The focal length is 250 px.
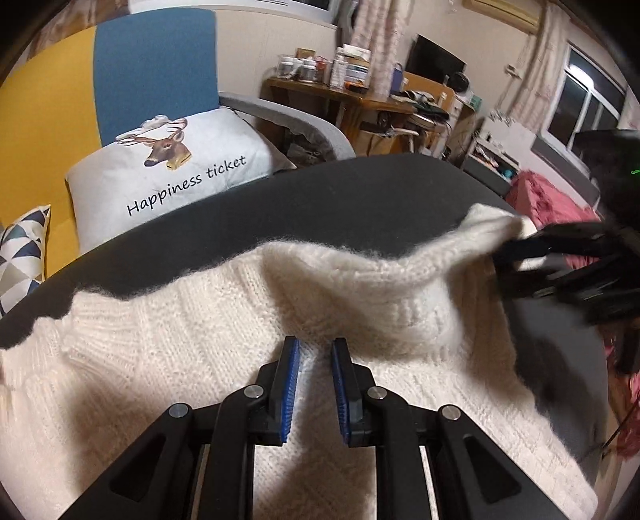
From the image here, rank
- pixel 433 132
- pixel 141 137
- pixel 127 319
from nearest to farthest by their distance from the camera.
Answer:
1. pixel 127 319
2. pixel 141 137
3. pixel 433 132

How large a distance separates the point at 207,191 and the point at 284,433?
49.8 cm

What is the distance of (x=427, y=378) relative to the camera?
0.115m

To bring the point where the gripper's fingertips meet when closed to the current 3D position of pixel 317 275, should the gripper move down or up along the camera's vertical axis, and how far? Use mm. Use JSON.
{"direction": "up", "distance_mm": 36}

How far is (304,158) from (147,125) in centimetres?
70.4

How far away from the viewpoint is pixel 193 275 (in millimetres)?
133

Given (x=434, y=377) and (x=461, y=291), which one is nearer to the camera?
(x=434, y=377)

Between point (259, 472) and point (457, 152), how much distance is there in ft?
9.208

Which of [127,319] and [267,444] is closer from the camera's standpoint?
[267,444]

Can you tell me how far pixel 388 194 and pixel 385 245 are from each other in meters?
0.094

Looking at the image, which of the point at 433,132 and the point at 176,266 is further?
the point at 433,132

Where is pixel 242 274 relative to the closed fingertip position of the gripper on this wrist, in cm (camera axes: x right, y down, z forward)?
(-4.1, -3.7, 0.5)

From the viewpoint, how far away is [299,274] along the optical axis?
0.127 m

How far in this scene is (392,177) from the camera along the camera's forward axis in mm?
291

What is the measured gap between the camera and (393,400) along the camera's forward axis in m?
0.071

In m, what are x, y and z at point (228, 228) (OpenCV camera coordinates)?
(-0.066, -0.039, 0.176)

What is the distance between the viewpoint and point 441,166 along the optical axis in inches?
15.17

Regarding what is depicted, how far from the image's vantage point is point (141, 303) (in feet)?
0.384

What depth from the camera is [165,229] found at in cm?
16.6

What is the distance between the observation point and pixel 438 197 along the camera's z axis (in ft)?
0.927

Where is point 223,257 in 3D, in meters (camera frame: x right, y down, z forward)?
(-0.062, -0.014, 0.157)

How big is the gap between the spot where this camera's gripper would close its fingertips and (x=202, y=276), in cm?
7.5

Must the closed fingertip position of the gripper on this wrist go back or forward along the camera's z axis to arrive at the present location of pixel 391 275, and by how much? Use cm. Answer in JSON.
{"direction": "back", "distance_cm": 2.6}

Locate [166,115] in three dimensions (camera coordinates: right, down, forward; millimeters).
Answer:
(-403, -442, 464)

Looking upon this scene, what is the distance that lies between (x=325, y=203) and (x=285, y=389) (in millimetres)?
178

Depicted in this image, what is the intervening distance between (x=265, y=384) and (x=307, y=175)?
224 mm

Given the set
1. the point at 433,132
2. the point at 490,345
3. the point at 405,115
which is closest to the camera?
the point at 490,345
